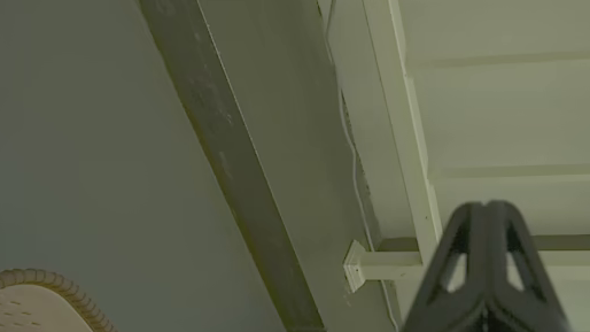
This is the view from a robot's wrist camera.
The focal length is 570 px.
Question: Tell me how far into the scene the surface at 274,155 sits, measured from the camera.
A. 37.9 cm B. 78.6 cm
Answer: B

Question: how far is the surface at 281,97 from the surface at 274,155 in real life
A. 8.5 cm B. 5.8 cm
Answer: A

Question: Tell me the distance between the surface at 338,324 and the surface at 150,58.
A. 34.1 cm B. 50.7 cm
Answer: B

